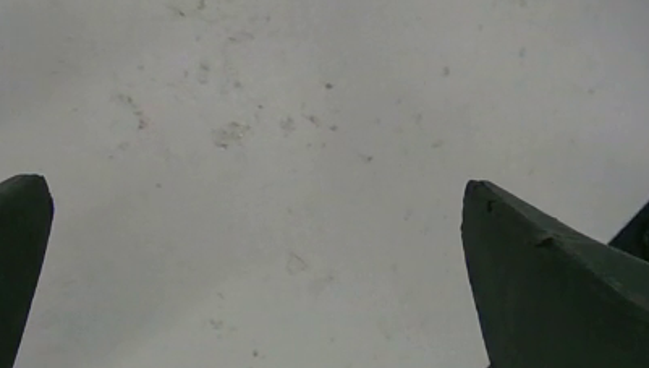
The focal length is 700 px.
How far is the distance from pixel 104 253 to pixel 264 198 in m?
0.09

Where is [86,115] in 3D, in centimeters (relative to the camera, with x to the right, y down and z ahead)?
(-10.2, -2.9, 29.2)

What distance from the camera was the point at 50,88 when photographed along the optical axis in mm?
281

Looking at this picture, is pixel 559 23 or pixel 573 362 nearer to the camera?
pixel 573 362

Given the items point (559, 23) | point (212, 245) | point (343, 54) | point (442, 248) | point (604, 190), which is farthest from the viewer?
point (604, 190)

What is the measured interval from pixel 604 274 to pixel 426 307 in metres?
0.35

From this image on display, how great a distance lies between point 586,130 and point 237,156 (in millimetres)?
308

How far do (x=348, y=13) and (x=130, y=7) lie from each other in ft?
0.42

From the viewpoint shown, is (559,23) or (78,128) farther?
(559,23)

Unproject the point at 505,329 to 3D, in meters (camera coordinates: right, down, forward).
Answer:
(0.031, 0.025, 0.126)

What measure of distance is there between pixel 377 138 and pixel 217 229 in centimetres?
11.3

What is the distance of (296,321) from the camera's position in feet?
1.23

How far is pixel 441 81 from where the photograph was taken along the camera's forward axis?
0.43 m

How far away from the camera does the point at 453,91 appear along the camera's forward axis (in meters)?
0.44

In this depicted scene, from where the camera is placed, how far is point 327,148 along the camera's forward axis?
37.9 cm

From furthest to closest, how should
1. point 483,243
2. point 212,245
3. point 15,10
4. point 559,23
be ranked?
point 559,23 → point 212,245 → point 15,10 → point 483,243

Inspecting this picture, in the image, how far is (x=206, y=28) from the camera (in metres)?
0.32

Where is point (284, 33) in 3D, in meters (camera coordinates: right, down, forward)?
(-0.021, -0.077, 0.353)

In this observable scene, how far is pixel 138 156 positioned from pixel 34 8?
7.7cm

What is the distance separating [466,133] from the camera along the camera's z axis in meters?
0.45

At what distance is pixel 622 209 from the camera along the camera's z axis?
0.58m

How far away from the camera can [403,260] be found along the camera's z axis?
423mm

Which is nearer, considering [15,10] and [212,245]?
[15,10]
